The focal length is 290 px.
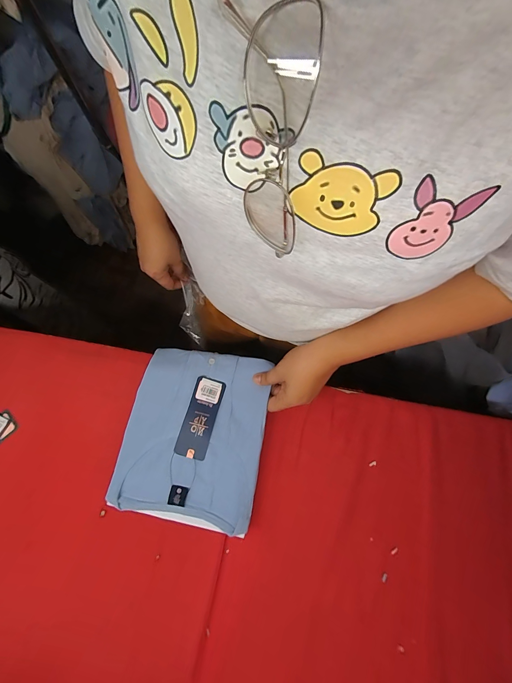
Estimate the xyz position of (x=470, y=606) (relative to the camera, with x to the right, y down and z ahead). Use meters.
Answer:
(0.283, 0.350, 0.388)

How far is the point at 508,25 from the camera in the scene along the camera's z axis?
11.1 cm

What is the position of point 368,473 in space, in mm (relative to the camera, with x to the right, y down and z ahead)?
(172, 203, 452)

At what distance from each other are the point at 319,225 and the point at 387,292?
0.076m

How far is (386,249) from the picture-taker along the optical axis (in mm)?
196

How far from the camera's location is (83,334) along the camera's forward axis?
4.669 feet

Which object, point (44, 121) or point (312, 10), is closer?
point (312, 10)

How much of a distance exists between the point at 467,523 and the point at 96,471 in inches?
22.33

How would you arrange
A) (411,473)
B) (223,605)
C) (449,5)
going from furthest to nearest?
(411,473), (223,605), (449,5)

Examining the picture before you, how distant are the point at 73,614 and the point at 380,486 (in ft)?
1.569

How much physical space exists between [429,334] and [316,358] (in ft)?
0.450

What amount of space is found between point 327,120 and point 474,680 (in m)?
0.625

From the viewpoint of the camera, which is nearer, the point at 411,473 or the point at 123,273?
the point at 411,473

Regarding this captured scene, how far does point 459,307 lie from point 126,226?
139.7 cm

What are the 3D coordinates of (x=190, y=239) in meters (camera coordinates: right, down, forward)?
(-0.068, -0.105, 0.303)

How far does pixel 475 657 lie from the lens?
37.3 cm

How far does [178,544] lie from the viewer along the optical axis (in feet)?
1.410

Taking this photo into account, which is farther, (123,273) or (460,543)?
(123,273)

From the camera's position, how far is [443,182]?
0.161 m

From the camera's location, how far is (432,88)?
0.440ft

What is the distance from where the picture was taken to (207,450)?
44.3cm

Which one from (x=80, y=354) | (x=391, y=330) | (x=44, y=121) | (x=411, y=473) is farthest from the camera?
(x=44, y=121)

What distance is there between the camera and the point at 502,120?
0.139m
